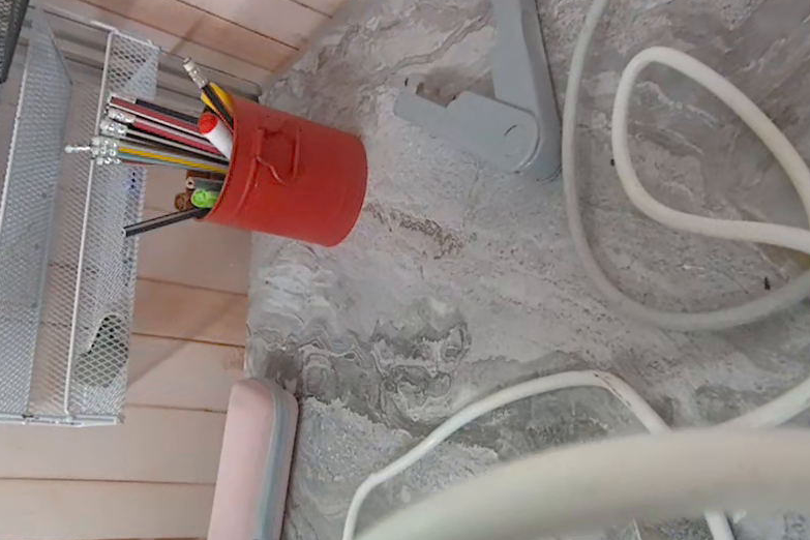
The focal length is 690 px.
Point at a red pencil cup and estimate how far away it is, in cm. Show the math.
Position in the image: (294, 188)
Endpoints: (230, 161), (363, 198)
Size in pixels = sqrt((363 - 230)^2 + (198 - 161)^2) = 138 px
True size ≈ 10.9 cm
Distance = focal length * true size / size in pixels = 690 * 10.9 / 138 = 54.5 cm
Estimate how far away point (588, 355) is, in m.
0.349
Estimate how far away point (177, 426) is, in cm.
70.9
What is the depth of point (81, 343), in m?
0.553
